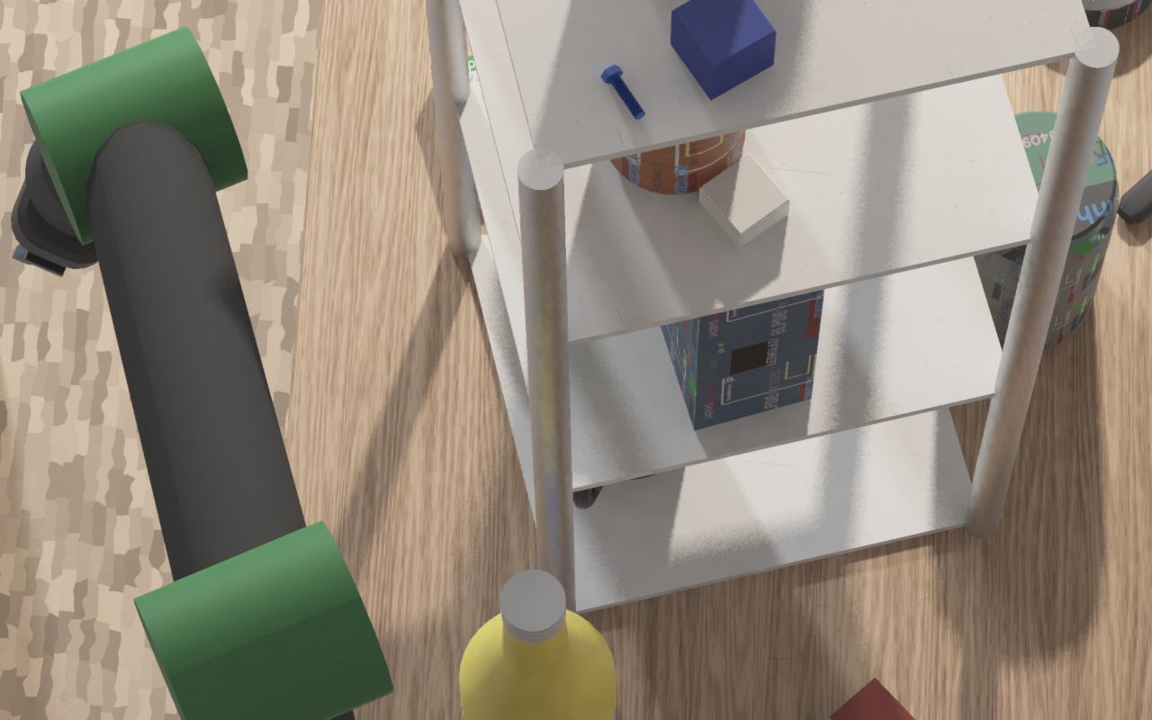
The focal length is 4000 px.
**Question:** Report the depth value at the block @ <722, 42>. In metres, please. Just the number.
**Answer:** 1.61

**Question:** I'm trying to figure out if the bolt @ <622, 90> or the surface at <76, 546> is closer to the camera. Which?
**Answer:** bolt @ <622, 90>

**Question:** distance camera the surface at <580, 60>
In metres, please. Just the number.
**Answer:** 1.64

